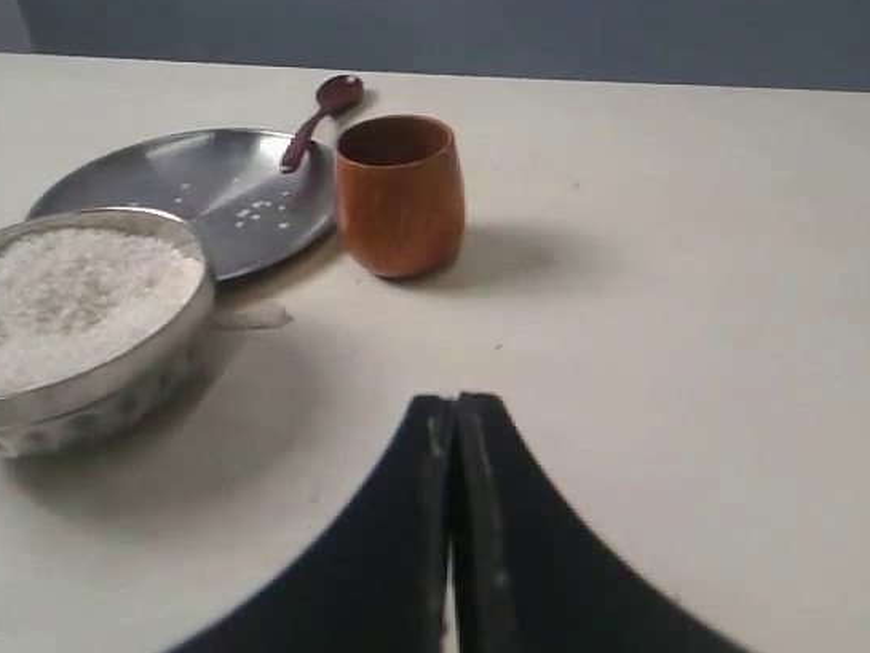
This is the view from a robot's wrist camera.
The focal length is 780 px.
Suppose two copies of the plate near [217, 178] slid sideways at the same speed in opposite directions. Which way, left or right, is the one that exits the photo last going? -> right
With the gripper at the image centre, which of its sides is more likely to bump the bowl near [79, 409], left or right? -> left
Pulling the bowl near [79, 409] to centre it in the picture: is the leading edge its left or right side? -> right
